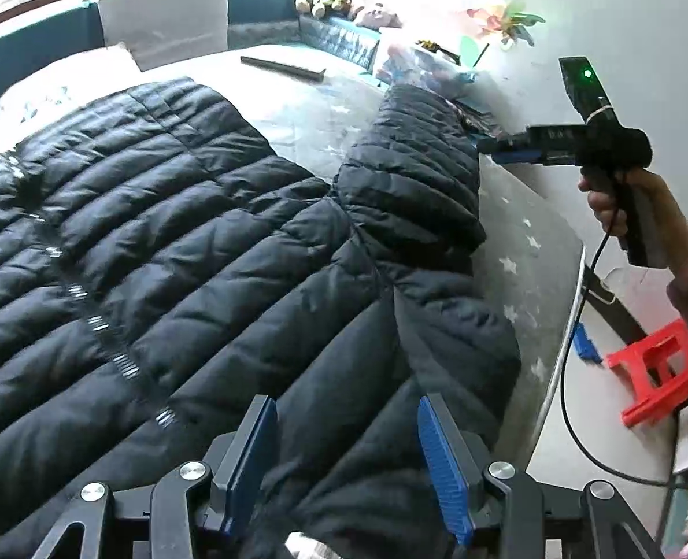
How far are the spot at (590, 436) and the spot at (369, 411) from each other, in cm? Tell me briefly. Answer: Measured point to point, the spot at (590, 436) and the spot at (369, 411) are 153.1 centimetres apart.
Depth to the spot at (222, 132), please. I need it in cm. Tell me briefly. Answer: Relative to the camera, the spot at (222, 132) sits at a depth of 33.9 centimetres.
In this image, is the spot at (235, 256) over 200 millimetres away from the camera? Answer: yes
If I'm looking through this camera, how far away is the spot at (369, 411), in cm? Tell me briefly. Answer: The z-distance from the camera to the spot at (369, 411) is 20.7 centimetres.
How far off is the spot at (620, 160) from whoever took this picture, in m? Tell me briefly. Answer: The estimated depth of the spot at (620, 160) from the camera is 0.217 metres.
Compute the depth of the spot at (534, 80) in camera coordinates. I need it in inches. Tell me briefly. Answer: From where the picture was taken, the spot at (534, 80) is about 52.4 inches away.
